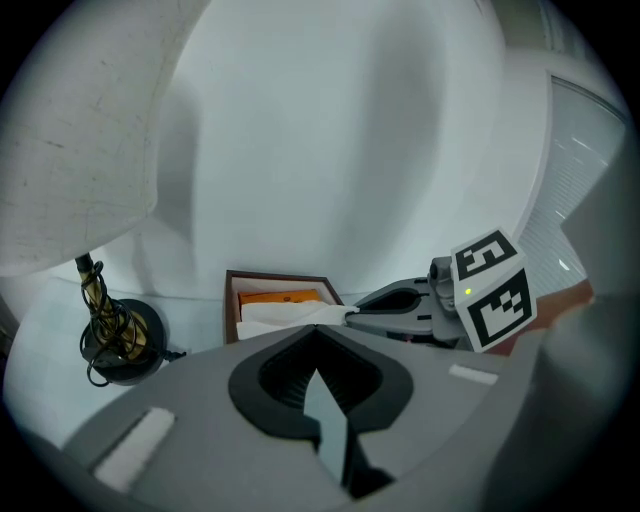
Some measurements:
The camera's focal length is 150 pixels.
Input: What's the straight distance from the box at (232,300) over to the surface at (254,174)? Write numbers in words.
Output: Seventeen centimetres.
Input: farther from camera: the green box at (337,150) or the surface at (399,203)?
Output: Green box not found.
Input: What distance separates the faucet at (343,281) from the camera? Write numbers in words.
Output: Not in the image.
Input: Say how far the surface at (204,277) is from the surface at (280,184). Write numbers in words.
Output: Twenty centimetres.
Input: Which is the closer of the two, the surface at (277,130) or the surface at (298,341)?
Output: The surface at (298,341).
